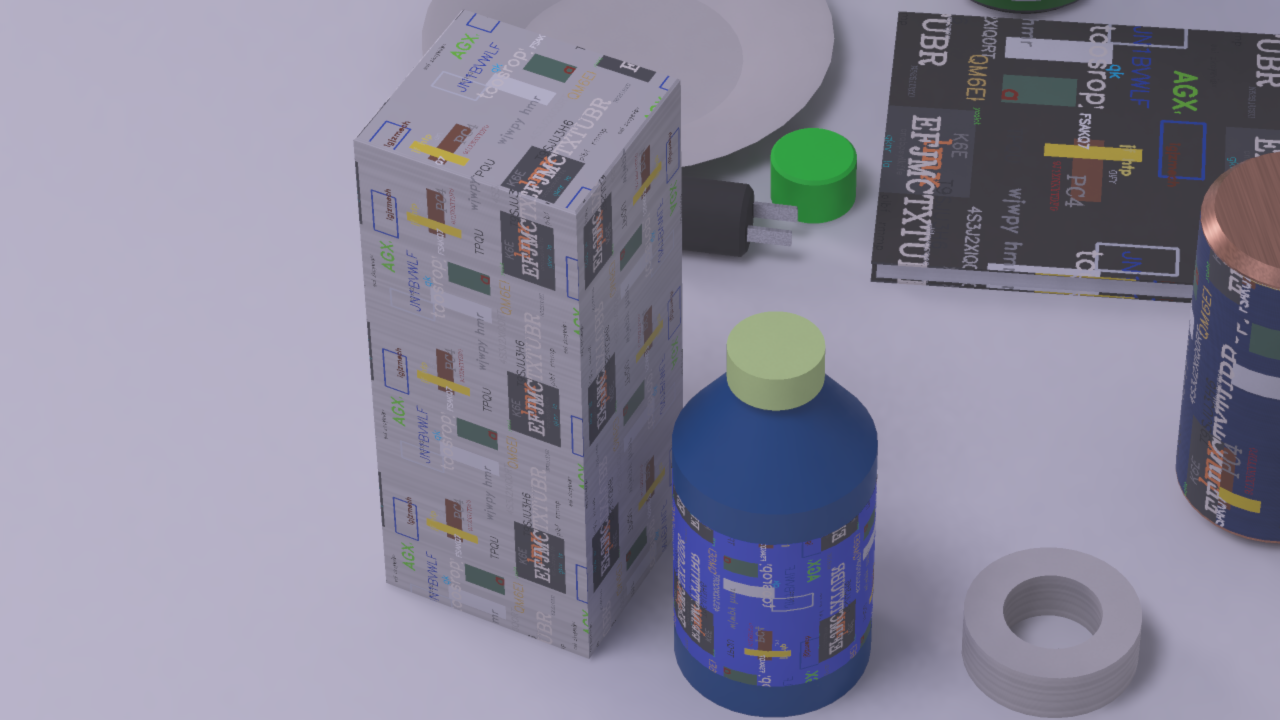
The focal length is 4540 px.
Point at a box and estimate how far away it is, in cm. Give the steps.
Pixel: (524, 326)
Edge pixels: (368, 335), (682, 332)
Apparent span = √((682 − 368)² + (335 − 332)²) = 314 px
True span ≈ 10.3 cm
Distance = focal length × true span ÷ apparent span = 4540 × 10.3 ÷ 314 = 148.9 cm
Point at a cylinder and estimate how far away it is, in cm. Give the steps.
Pixel: (814, 174)
Edge pixels: (813, 128), (813, 223)
Apparent span = 223 − 128 = 95 px
True span ≈ 3.5 cm
Distance = focal length × true span ÷ apparent span = 4540 × 3.5 ÷ 95 = 167.3 cm
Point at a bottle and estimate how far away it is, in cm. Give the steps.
Pixel: (773, 526)
Edge pixels: (672, 514), (875, 514)
Apparent span = 875 − 672 = 203 px
True span ≈ 6.3 cm
Distance = focal length × true span ÷ apparent span = 4540 × 6.3 ÷ 203 = 140.9 cm
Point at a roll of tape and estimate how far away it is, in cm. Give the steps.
Pixel: (1047, 670)
Edge pixels: (963, 626), (1139, 639)
Apparent span = √((1139 − 963)² + (639 − 626)²) = 176 px
True span ≈ 5.6 cm
Distance = focal length × true span ÷ apparent span = 4540 × 5.6 ÷ 176 = 144.5 cm
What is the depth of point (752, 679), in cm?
143.6
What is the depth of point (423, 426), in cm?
142.9
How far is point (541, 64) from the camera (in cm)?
137.9
